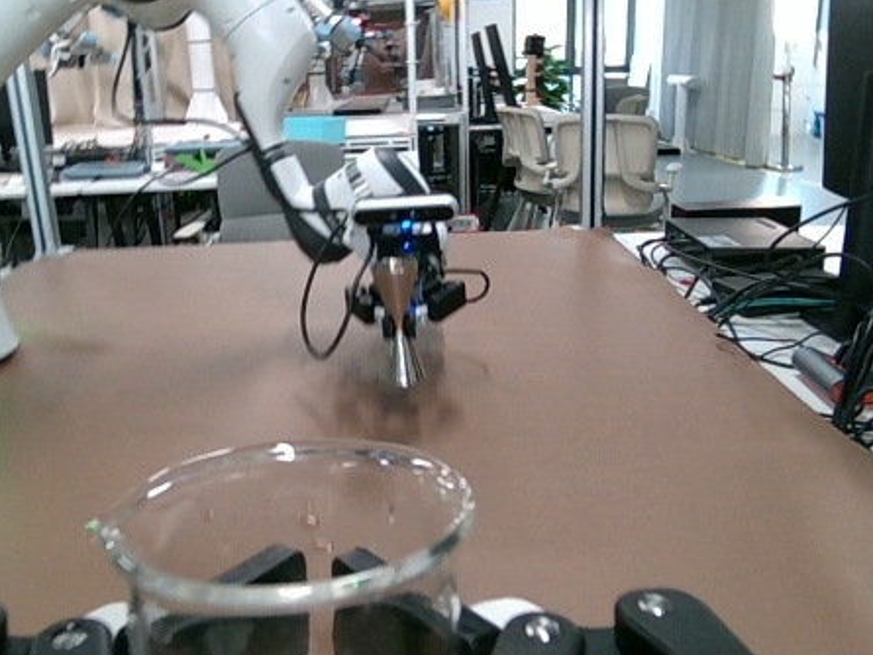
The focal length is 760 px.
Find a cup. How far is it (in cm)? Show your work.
Pixel: (295, 616)
Opposite edges: (130, 593), (456, 593)
Size in pixels = 456 - 130 = 326 px
Physical size ≈ 4.6 cm
Distance from the camera = focal length × physical size / size in pixels = 760 × 4.6 / 326 = 10.7 cm
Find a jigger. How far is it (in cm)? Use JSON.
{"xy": [395, 273], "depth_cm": 79.7}
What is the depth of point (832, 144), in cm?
110.1
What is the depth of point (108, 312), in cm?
119.6
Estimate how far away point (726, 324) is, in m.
1.014
